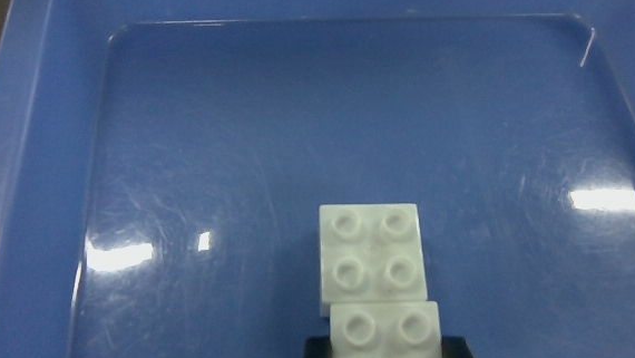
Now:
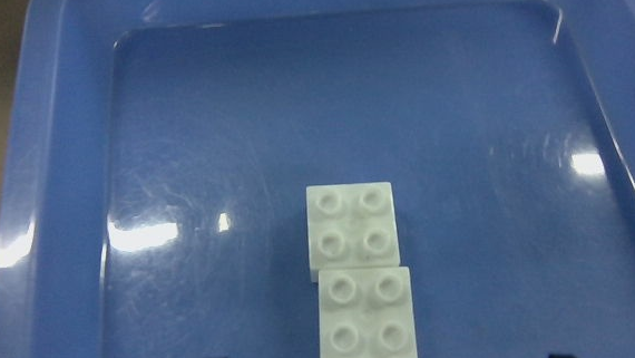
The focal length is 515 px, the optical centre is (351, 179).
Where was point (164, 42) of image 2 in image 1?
[163, 40]
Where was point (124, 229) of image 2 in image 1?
[104, 244]
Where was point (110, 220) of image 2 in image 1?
[89, 233]
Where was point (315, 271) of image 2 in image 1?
[327, 304]
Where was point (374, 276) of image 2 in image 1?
[397, 312]
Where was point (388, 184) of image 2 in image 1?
[413, 206]
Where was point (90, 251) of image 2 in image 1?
[63, 269]
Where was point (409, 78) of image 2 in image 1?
[432, 92]
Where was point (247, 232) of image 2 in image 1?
[248, 255]
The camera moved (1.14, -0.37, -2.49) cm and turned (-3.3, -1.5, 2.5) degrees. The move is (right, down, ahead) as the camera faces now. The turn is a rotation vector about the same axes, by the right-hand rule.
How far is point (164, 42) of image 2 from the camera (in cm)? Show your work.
Same point in image 1: (163, 40)
Lens distortion: small
Without the rotation = (163, 40) rotated by (3.3, 1.5, -2.5) degrees = (169, 17)
Disparity in y = 17 - 42 = -25 px
Pixels from centre = 17 - 179 = -162 px
Depth = (focal length · move down - pixels from centre · move ahead) / disparity = (515 · (-0.37) - (-162) · (-2.49)) / (-25) = (-190.55 - 403.38) / (-25) = -593.93 / (-25) = 23.8 cm
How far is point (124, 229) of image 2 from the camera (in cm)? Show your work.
Same point in image 1: (104, 244)
Lens distortion: small
Without the rotation = (104, 244) rotated by (3.3, 1.5, -2.5) degrees = (124, 224)
Disparity in y = 224 - 229 = -5 px, too small to triangulate
Depth ≈ 20.2 cm
